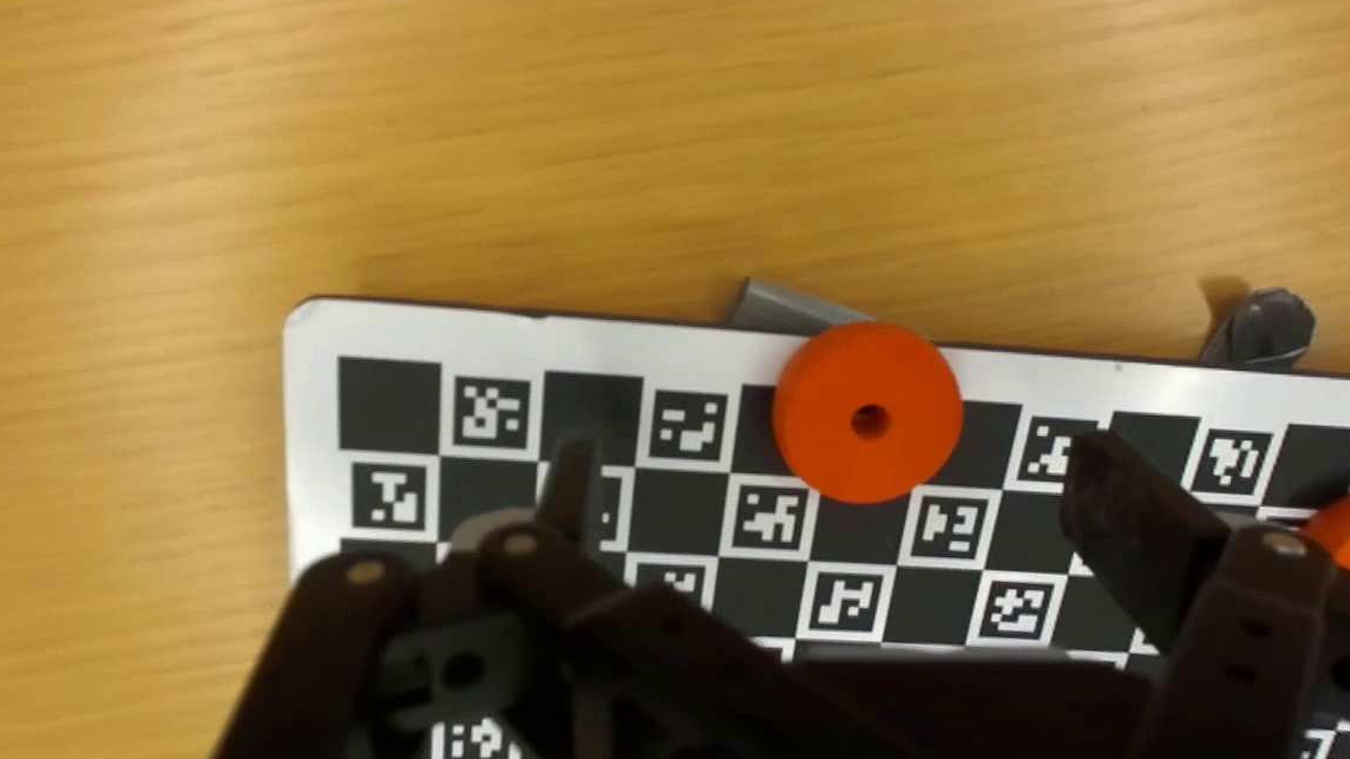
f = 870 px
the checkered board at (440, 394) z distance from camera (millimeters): 175
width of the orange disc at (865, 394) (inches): 1.5
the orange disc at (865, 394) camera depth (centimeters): 17.1
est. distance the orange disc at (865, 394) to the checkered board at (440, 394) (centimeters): 8.5
